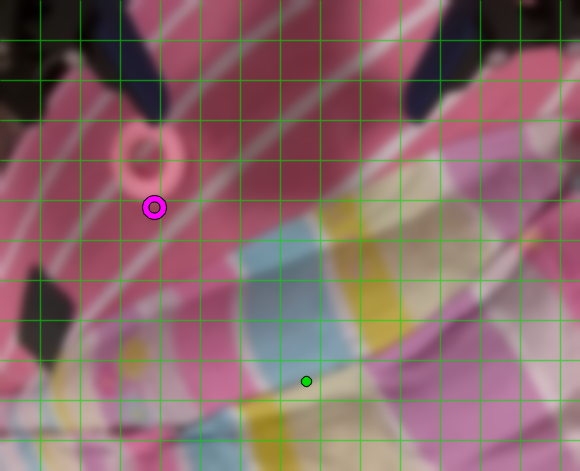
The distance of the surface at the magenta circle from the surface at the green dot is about 0.176 meters.
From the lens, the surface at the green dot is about 0.174 meters away.
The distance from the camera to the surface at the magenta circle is 0.234 meters.
